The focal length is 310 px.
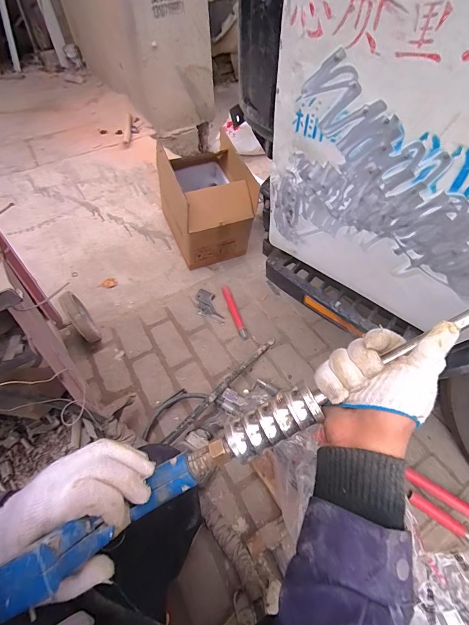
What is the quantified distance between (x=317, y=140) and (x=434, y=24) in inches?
6.37

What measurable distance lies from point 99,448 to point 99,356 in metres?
0.807

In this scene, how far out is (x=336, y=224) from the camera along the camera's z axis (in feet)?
1.605

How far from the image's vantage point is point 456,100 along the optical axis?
30.1cm

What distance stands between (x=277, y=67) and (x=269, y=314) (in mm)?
808

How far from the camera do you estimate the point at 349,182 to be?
0.429 meters

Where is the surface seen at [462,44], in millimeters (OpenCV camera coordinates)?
(200, -236, 276)

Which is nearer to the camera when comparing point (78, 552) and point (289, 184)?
point (78, 552)

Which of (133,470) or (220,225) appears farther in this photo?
(220,225)

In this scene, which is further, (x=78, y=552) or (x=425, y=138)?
(x=425, y=138)

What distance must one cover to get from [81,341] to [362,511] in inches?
42.30

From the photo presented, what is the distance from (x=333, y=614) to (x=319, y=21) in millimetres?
545

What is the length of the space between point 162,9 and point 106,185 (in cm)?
78.7

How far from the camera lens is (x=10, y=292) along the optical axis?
0.410 metres

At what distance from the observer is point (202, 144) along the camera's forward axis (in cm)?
186.0

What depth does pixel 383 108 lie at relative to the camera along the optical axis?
34.8cm

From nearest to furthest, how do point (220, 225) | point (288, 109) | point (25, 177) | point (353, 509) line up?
point (353, 509), point (288, 109), point (220, 225), point (25, 177)

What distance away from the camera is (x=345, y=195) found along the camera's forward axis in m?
0.445

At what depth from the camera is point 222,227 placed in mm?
1125

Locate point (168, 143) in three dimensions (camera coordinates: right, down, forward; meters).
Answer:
(-0.359, -0.916, 1.694)

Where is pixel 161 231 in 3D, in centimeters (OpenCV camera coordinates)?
(-31.8, -35.2, 136.4)

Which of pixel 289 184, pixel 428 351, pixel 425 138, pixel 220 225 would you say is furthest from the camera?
pixel 220 225

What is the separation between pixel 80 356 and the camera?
106.3cm
